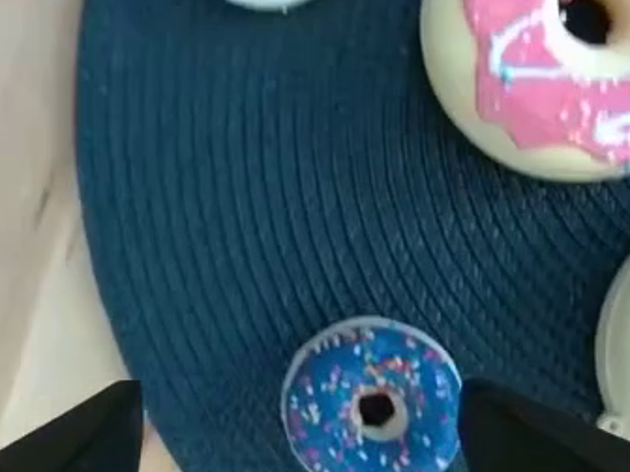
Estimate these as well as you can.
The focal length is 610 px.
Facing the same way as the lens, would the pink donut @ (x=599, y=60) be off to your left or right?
right
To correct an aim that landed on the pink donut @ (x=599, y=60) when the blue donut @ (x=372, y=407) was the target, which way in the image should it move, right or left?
left
